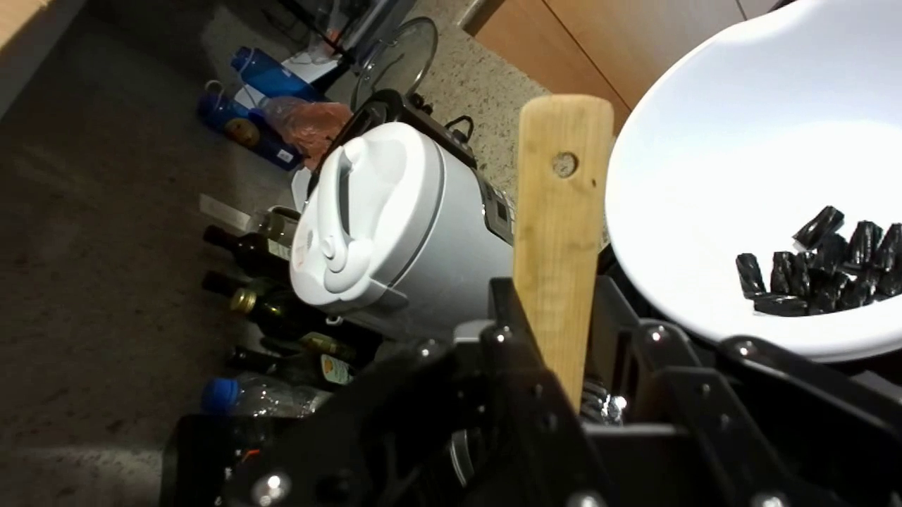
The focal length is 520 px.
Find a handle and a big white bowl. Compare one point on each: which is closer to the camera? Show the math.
Handle: pixel (565, 120), depth ≈ 14.2 cm
Big white bowl: pixel (759, 139), depth ≈ 46.7 cm
Comparison: 14.2 < 46.7
Closer: handle
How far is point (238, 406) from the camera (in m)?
0.550
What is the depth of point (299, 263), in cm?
63.8
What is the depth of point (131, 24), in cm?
140.0
